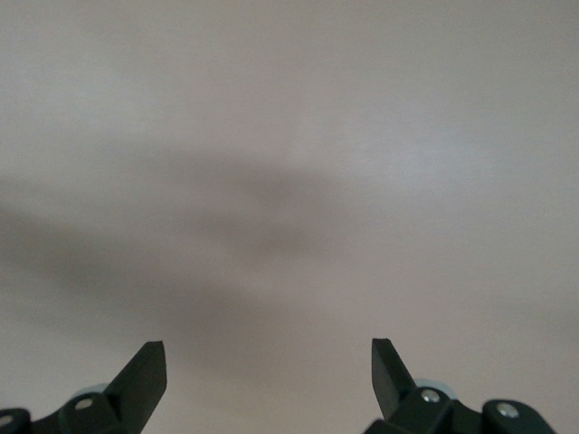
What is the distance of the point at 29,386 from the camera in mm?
579

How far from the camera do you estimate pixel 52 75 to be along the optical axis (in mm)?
491

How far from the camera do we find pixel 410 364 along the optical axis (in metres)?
0.478

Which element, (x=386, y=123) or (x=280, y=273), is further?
(x=280, y=273)

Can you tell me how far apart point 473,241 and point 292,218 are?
0.233m

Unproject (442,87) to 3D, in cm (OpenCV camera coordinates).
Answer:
(18.3, -15.9, 42.0)

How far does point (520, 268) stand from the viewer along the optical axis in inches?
17.26

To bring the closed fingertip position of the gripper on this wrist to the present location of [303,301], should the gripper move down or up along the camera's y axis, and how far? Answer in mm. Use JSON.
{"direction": "down", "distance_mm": 56}

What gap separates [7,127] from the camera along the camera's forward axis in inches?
20.21

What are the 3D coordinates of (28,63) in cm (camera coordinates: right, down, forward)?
(-37.4, -22.0, 49.3)

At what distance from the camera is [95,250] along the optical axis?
0.523 meters

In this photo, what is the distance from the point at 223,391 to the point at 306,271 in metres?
0.230

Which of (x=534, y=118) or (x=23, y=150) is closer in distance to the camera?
(x=534, y=118)

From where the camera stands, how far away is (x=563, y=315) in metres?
0.439

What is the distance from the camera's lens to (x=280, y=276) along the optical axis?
0.486 meters

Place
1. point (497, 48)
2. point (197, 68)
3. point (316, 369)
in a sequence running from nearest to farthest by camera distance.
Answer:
point (497, 48) < point (197, 68) < point (316, 369)

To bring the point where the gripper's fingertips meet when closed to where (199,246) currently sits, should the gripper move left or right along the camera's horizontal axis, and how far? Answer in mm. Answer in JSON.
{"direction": "left", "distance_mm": 120}

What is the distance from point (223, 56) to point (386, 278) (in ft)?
1.182

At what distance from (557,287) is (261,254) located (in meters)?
0.382

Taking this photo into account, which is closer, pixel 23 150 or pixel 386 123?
pixel 386 123

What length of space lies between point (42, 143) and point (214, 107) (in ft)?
0.889

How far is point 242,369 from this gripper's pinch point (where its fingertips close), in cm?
39.3

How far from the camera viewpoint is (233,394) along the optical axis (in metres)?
0.525

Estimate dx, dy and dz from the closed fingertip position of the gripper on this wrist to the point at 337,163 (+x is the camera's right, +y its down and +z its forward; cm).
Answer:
(7.0, -13.1, 28.8)

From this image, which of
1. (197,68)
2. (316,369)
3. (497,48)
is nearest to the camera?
(497,48)

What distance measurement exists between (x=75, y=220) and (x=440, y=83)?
0.539 meters

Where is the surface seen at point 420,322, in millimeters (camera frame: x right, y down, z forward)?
(172, 139, 467)
